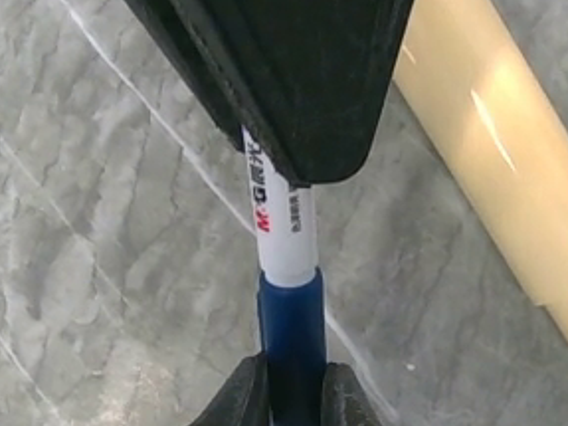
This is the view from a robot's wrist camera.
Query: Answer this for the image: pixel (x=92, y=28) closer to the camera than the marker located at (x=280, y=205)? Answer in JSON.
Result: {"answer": false}
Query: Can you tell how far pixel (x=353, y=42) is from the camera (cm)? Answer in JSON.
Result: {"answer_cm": 10.5}
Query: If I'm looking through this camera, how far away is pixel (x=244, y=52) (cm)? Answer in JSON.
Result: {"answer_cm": 9.7}
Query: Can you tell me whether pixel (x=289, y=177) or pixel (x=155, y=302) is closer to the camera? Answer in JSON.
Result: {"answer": "pixel (x=289, y=177)"}
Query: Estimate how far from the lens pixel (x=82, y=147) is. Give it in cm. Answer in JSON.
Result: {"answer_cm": 23.5}
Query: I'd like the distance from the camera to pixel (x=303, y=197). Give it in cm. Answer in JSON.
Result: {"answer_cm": 12.0}
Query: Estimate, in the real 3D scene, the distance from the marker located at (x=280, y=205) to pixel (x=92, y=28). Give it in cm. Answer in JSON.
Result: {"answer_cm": 14.4}
